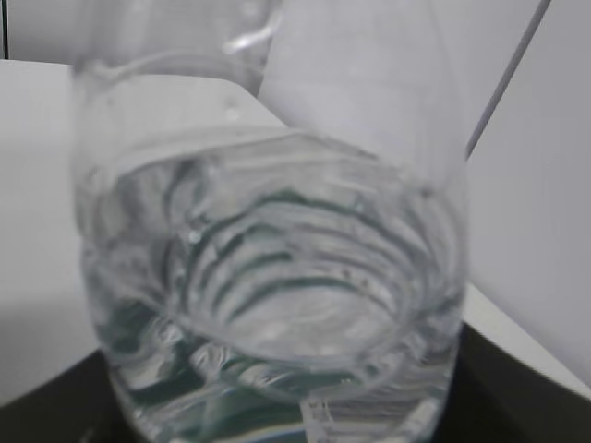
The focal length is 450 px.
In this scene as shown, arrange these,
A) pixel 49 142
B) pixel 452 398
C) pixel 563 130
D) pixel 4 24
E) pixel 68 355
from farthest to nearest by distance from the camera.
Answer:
pixel 4 24 > pixel 49 142 > pixel 563 130 > pixel 68 355 > pixel 452 398

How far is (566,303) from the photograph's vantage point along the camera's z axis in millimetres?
334

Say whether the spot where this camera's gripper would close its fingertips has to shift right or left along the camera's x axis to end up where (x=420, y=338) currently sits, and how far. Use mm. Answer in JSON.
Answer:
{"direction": "right", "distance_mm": 26}

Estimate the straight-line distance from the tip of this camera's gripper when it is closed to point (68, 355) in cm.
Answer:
16.6

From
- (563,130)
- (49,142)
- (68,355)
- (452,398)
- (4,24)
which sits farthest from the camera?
(4,24)

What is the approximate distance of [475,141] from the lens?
1.213 ft

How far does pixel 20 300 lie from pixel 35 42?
17.55 inches

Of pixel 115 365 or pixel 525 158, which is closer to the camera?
pixel 115 365

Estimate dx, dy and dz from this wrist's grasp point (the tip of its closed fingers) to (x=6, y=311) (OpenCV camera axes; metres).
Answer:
(-0.154, 0.032, 0.122)

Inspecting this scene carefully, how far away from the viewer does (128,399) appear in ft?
0.226

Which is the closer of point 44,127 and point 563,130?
point 563,130

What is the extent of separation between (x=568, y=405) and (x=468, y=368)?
1.5 cm

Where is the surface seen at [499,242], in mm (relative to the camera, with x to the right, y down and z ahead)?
(163, 30, 369)

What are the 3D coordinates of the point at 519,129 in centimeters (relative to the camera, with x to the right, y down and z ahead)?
(16.4, -5.5, 33.7)

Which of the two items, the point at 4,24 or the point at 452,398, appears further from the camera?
the point at 4,24

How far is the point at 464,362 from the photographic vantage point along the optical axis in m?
0.077

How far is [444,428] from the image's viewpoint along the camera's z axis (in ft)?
0.243

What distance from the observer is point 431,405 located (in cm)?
8.1

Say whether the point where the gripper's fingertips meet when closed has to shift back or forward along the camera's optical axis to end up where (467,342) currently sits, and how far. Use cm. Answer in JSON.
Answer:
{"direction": "back", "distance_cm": 3.7}

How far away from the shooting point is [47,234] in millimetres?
300

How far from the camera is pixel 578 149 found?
30.8cm

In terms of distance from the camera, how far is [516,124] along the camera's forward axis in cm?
33.8

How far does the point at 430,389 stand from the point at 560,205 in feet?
0.974

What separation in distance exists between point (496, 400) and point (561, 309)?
1.056 ft

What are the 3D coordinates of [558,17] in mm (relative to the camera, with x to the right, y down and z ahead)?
(170, -123, 298)

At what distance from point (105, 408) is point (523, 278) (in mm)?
357
